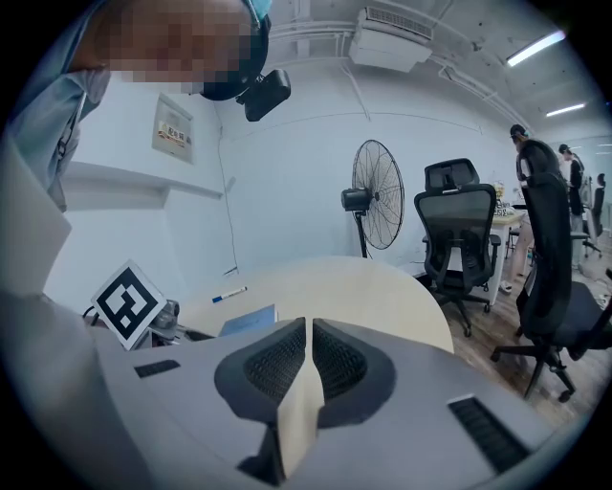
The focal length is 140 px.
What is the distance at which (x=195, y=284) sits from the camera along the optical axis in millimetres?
942

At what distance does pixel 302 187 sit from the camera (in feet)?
5.12

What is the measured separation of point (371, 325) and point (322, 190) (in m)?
1.53

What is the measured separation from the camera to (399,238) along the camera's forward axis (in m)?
1.66

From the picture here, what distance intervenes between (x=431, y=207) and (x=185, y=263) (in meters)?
1.81

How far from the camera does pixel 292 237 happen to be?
5.429 ft

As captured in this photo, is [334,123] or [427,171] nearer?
[427,171]

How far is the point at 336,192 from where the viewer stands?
5.166ft

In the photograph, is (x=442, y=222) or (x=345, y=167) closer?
(x=442, y=222)

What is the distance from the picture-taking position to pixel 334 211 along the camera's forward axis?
1612mm

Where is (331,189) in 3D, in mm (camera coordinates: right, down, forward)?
(248, -629, 1569)

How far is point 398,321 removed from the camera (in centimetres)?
24.7

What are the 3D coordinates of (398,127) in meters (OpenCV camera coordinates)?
(1.182, -1.567, 1.422)

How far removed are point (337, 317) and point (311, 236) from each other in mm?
1370

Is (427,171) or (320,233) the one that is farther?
(320,233)

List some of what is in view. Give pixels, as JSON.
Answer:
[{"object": "notebook", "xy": [251, 319]}]

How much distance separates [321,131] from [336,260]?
1.59 meters

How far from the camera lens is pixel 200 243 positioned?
3.486 ft
